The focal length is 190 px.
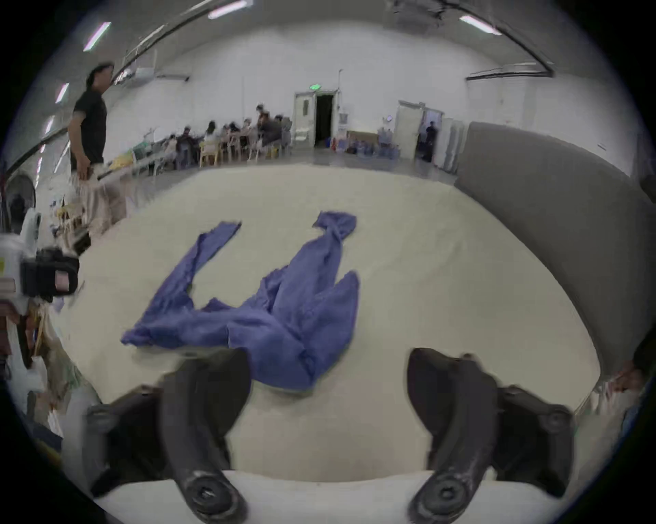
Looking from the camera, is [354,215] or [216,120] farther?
[216,120]

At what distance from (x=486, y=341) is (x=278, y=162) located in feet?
15.26

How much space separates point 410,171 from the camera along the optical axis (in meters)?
4.25

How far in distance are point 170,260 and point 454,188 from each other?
1561mm

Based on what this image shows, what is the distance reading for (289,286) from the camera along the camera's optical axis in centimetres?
31.6

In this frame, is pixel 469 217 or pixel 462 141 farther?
pixel 462 141

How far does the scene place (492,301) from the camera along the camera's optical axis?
32.9 cm

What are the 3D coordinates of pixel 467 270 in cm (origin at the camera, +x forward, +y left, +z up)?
(41.3, -35.6, -2.1)

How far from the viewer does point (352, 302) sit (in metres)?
0.32

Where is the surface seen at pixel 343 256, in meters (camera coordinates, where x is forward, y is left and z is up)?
(0.437, -0.035, 0.014)

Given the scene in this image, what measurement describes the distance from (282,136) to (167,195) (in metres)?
4.37

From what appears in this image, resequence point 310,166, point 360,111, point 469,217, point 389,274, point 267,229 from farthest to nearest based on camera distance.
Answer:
point 360,111, point 310,166, point 469,217, point 267,229, point 389,274

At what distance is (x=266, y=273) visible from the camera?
384mm

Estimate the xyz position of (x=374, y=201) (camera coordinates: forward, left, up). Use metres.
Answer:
(0.727, -0.185, 0.240)

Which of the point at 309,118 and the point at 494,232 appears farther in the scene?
the point at 309,118

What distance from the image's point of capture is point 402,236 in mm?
520

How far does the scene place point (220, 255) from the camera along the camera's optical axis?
42.3 centimetres

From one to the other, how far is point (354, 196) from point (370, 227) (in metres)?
0.26

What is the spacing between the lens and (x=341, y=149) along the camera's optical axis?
587.8cm

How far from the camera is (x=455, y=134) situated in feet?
14.12

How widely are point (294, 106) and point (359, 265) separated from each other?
730.9 centimetres

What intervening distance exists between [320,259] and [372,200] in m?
0.47

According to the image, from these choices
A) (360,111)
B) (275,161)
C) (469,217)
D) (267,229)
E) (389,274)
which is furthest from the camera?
(360,111)
